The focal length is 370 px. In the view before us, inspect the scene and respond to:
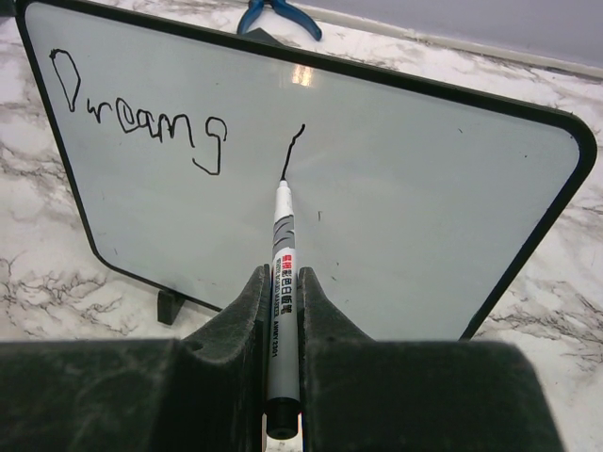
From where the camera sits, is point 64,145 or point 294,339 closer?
point 294,339

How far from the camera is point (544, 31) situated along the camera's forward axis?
51.7 cm

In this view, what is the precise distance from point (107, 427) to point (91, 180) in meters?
0.267

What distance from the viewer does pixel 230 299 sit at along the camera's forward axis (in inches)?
11.42

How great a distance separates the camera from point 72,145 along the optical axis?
0.242 metres

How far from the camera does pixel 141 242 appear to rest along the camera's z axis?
28.2cm

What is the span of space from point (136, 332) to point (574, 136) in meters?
0.326

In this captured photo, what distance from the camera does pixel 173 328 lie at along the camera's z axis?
313 mm

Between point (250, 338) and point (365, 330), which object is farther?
point (365, 330)

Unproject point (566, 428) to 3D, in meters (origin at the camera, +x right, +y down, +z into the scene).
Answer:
(0.199, 0.152, 0.277)

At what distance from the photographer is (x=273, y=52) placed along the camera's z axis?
168 mm

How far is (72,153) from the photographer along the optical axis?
0.809ft

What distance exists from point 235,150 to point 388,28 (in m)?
0.475

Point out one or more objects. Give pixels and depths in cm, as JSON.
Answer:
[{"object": "marker", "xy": [285, 231], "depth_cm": 16.0}, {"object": "whiteboard", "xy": [424, 217], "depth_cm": 19.7}]

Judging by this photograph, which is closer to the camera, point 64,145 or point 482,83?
point 64,145

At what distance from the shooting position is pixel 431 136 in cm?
17.1

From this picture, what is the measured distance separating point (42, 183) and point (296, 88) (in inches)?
13.83

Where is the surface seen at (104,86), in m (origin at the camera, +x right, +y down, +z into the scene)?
(-0.112, -0.080, 0.205)
